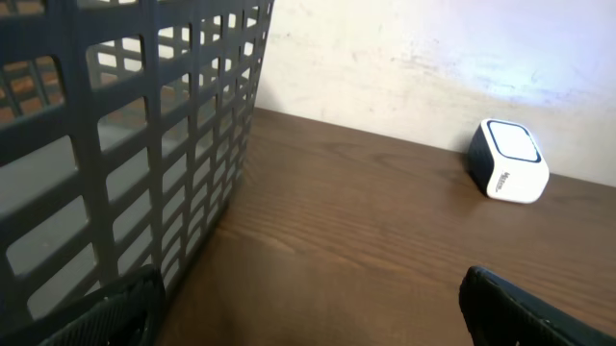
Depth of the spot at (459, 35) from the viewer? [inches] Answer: 19.9 inches or so.
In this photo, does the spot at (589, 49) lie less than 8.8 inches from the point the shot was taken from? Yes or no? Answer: no
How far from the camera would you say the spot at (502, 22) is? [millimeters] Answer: Approximately 486 millimeters.
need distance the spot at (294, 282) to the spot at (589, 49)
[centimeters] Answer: Just about 57.2 centimeters.
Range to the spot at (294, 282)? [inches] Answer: Close to 11.6 inches.
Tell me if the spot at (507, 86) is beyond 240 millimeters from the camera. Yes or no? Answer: yes
